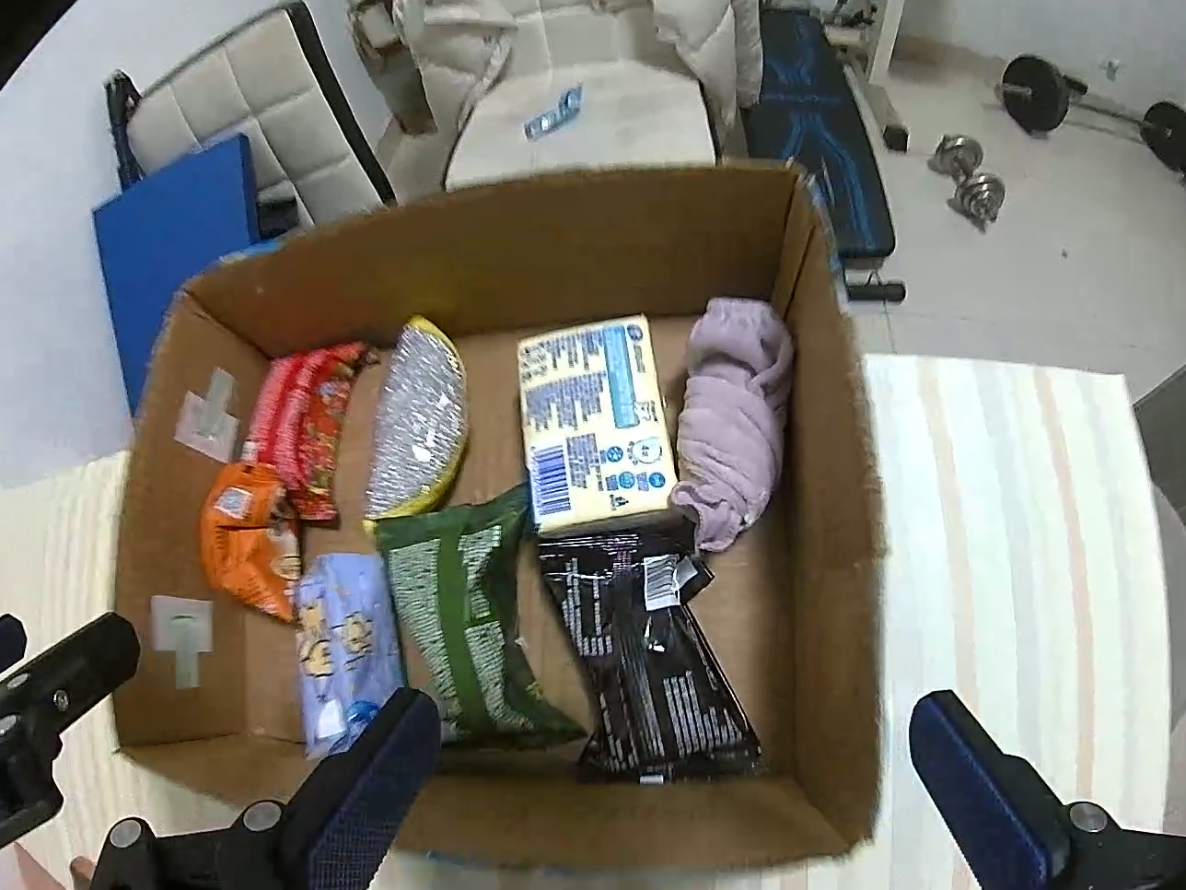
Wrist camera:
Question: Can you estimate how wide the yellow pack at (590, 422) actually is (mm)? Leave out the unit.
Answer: 59

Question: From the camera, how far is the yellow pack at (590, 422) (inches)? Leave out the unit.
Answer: 8.8

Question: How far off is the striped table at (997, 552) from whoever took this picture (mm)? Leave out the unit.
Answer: 263

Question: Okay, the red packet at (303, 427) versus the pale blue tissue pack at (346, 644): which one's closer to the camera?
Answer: pale blue tissue pack

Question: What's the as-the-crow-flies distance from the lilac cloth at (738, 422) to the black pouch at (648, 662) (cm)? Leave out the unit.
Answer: 10.4

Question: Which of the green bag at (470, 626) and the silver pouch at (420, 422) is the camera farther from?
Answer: silver pouch

